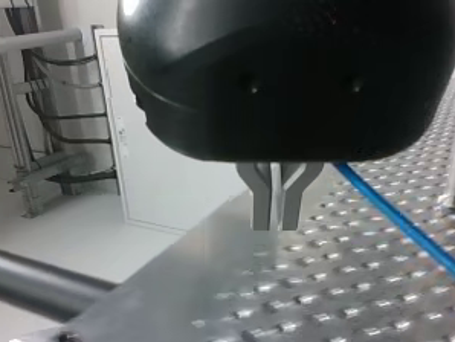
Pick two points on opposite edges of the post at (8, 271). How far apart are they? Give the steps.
Actual size ≈ 2.9 cm
Edge pixels: (0, 300), (13, 255)
Apparent size = √((13 - 0)² + (300 - 255)²) = 47 px
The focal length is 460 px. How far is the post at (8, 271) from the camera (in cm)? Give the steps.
Depth = focal length · actual size / apparent size = 460 · 2.9 / 47 = 28.4 cm
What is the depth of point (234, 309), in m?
0.198
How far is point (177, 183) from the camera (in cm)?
161.0
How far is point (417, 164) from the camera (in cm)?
35.7
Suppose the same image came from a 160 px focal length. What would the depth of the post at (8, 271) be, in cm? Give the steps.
Depth = focal length · actual size / apparent size = 160 · 2.9 / 47 = 9.9 cm
